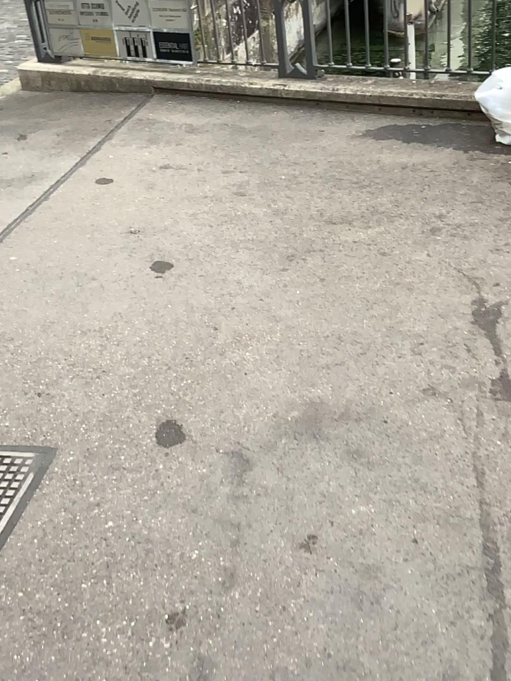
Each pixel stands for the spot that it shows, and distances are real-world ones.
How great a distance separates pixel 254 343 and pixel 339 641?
1162 millimetres

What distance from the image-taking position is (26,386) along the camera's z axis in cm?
249

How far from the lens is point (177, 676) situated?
5.11 feet

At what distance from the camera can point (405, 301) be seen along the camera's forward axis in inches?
108

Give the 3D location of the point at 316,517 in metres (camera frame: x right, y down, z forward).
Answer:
(0.14, 0.41, 1.90)

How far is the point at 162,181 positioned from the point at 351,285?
4.88 ft

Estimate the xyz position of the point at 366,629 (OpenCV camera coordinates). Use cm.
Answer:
(22, 57, 161)

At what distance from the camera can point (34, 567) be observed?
184 cm

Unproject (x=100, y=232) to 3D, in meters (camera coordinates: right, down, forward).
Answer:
(-0.66, -0.46, 3.50)

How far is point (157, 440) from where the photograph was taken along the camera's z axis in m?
2.21

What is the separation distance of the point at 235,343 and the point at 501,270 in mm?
981

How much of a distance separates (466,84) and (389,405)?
9.94 ft

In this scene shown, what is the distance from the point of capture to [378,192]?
11.8 feet

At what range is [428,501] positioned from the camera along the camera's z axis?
6.25 feet

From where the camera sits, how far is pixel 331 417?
223cm

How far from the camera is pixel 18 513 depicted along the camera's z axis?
2006mm

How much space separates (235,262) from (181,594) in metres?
1.61

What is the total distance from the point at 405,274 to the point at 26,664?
1.84 metres
